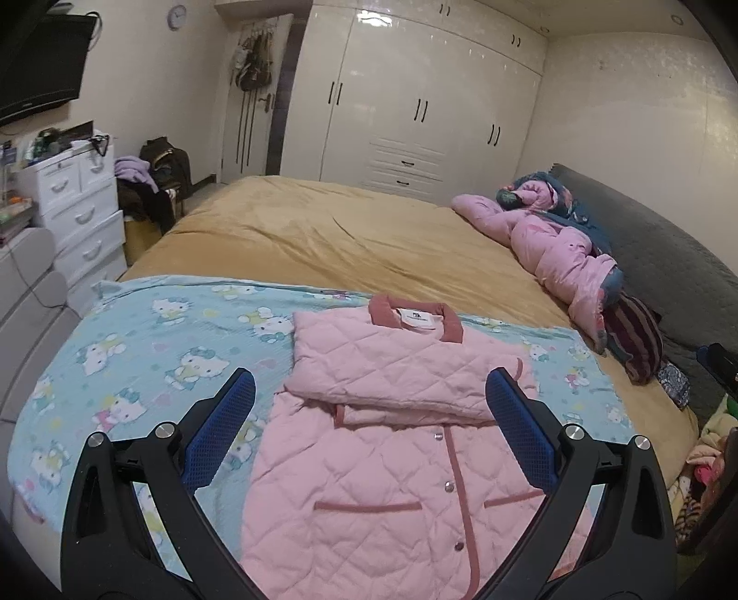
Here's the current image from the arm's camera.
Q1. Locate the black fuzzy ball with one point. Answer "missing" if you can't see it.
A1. missing

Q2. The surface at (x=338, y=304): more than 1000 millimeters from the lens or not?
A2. nope

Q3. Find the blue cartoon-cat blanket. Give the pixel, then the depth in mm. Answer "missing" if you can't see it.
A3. (x=152, y=350), 425 millimeters

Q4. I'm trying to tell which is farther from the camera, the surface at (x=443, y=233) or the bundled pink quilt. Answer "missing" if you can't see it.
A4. The surface at (x=443, y=233) is further away.

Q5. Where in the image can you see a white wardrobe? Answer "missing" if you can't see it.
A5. (x=415, y=115)

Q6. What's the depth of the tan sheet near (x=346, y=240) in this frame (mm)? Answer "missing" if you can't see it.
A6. That's 1017 millimeters.

